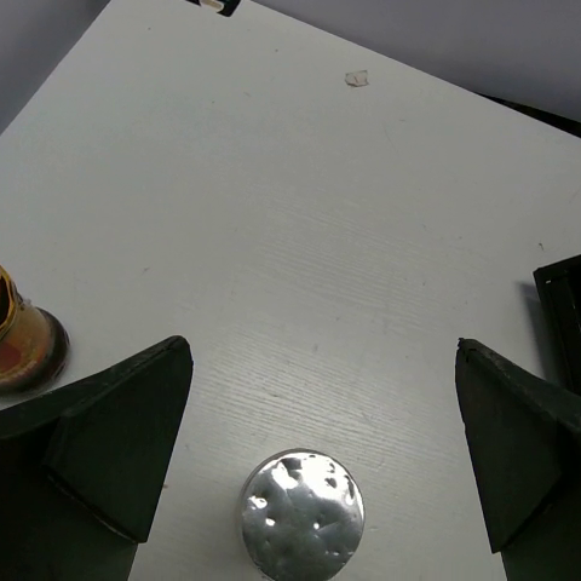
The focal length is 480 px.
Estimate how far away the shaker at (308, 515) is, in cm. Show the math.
Physical size ~ 5.6 cm
Edge pixels: (240, 515), (364, 515)
Apparent size = 364 - 240 = 124 px
Distance = focal length * physical size / apparent size = 480 * 5.6 / 124 = 21.7 cm
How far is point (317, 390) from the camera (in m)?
0.383
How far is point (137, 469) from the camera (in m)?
0.110
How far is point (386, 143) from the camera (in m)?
0.493
